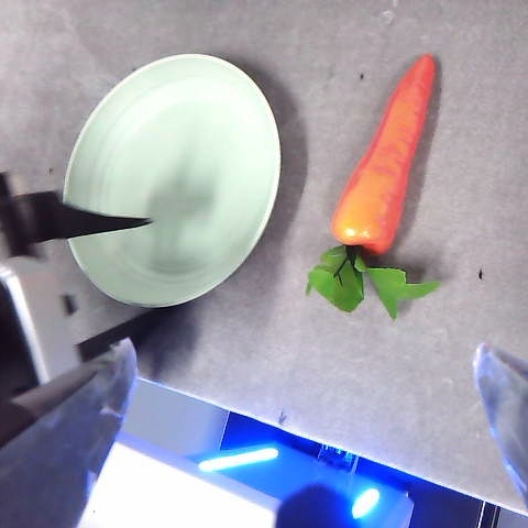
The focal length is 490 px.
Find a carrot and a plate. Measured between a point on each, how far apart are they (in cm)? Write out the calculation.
Carrot: pixel (370, 208), depth ≈ 29.9 cm
Plate: pixel (176, 149), depth ≈ 40.9 cm
Offset across the image ≈ 15.8 cm
Depth offset = 40.9 − 29.9 = 11.0 cm
Total distance = √(offset across the image² + depth offset²) = √(15.8² + 11.0²) = 19.3 cm
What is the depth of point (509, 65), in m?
0.318
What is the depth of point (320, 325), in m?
0.340
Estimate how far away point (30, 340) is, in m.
0.245
